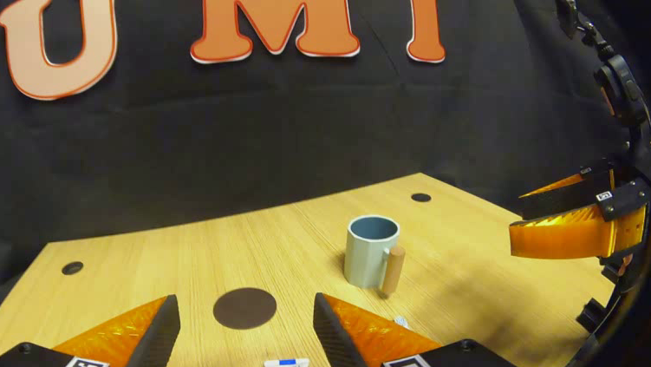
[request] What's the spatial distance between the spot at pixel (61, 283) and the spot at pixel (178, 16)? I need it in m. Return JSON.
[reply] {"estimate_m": 0.654}
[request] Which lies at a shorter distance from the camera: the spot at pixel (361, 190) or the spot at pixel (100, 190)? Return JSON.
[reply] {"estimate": "spot at pixel (100, 190)"}
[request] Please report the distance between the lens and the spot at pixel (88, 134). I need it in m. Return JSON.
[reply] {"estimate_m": 0.400}
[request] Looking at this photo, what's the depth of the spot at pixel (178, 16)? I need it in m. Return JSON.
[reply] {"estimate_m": 0.381}
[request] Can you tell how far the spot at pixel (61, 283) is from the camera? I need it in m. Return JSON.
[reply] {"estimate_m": 0.323}
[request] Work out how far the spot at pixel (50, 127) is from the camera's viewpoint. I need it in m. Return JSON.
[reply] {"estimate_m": 0.347}
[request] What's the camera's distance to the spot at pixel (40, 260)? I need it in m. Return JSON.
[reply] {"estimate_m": 0.367}
